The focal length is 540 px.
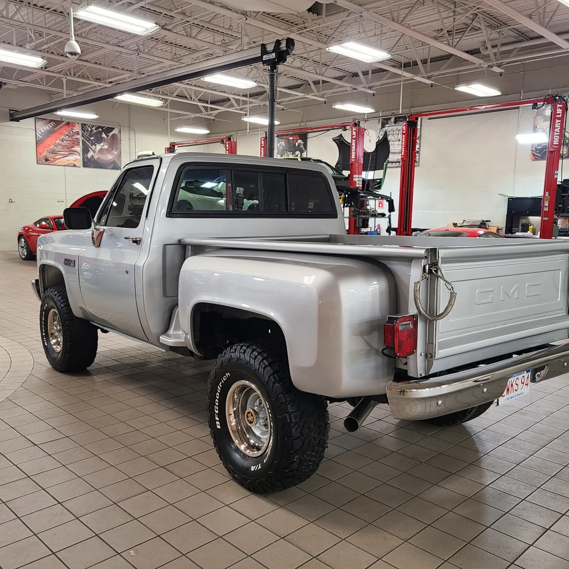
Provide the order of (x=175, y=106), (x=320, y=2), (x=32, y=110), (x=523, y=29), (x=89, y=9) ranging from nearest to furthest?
(x=89, y=9) < (x=320, y=2) < (x=523, y=29) < (x=32, y=110) < (x=175, y=106)

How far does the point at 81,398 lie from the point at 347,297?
302 centimetres

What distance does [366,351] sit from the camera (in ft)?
8.11

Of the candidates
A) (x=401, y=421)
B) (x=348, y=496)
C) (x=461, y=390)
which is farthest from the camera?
(x=401, y=421)

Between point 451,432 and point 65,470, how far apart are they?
2.63 meters

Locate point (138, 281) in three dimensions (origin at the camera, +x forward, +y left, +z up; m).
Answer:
(3.79, 1.03, 0.02)

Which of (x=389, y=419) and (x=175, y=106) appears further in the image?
(x=175, y=106)

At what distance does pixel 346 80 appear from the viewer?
18969mm

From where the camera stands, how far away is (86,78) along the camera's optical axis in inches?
762

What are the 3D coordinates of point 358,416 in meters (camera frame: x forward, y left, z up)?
(2.68, -0.37, -0.65)

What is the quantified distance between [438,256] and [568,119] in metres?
13.8

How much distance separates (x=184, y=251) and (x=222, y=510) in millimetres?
1765

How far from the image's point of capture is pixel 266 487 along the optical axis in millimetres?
2910

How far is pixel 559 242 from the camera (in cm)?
320

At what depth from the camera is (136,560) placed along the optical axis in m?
2.41

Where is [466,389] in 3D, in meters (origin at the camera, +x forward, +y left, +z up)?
(2.46, -0.83, -0.48)

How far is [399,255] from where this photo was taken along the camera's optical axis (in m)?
2.39

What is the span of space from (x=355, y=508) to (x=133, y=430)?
1788 mm

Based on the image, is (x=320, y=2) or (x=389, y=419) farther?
(x=320, y=2)

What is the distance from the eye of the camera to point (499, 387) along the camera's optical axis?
8.57 feet

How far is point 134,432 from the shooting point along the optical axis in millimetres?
3855

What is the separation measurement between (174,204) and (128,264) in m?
0.56
